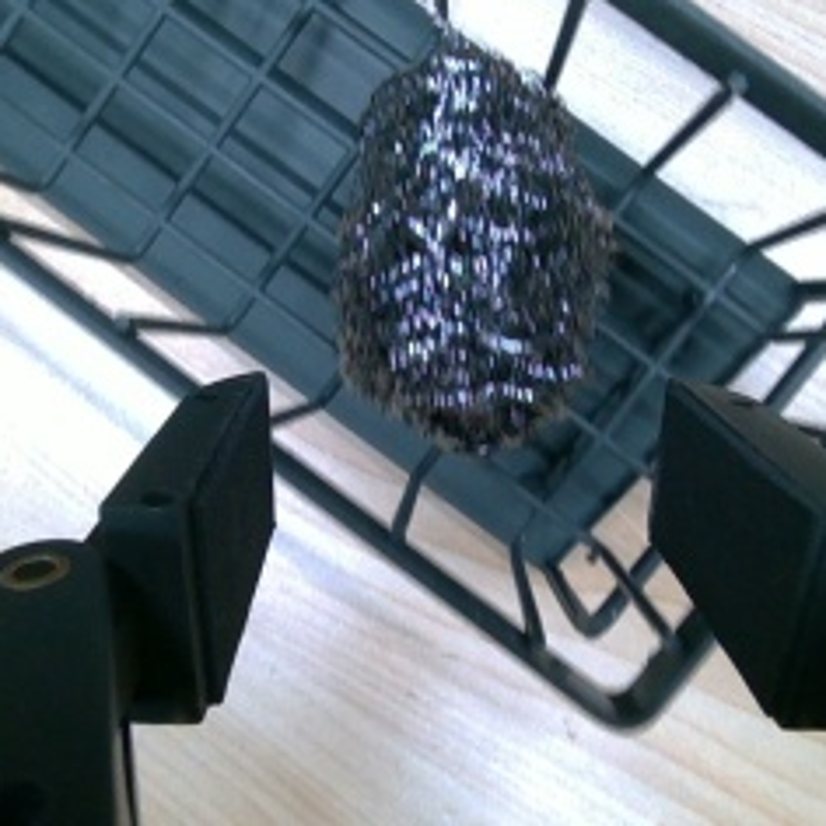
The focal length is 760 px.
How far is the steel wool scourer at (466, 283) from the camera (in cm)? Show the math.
Real size: about 6.8 cm
Opposite edges: (435, 440), (510, 66)
Apparent size = sqrt((510 - 435)^2 + (440 - 66)^2) = 381 px
Distance = focal length * real size / apparent size = 760 * 6.8 / 381 = 13.6 cm
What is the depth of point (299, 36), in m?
0.183
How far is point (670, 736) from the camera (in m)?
0.217
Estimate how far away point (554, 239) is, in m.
0.129
